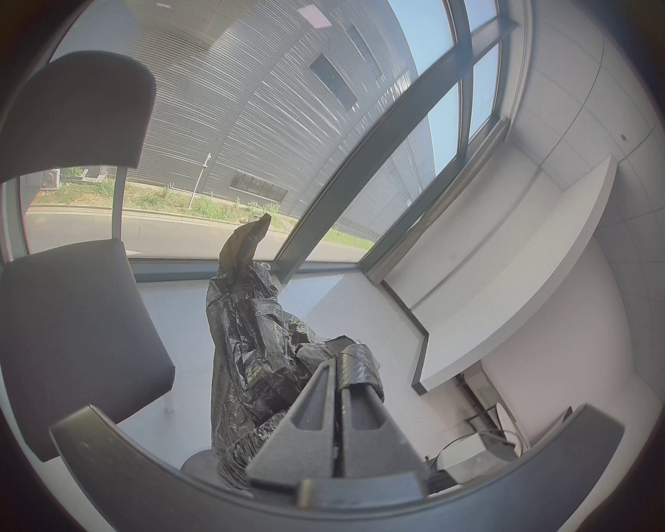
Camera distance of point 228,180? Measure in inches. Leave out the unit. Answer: 25.3
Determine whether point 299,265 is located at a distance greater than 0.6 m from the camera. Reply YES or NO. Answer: YES
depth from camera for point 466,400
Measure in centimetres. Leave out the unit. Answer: 171.6
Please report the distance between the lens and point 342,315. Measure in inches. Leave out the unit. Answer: 57.2
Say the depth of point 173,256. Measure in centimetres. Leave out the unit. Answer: 70.0
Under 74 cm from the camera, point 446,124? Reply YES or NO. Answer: NO
